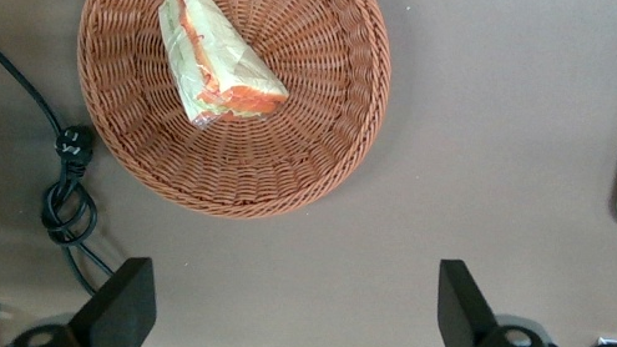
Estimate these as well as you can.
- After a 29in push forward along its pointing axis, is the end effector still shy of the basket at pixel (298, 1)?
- No
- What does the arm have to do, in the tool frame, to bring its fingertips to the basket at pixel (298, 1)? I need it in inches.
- Left 0.9in, up 4.2in, forward 12.8in
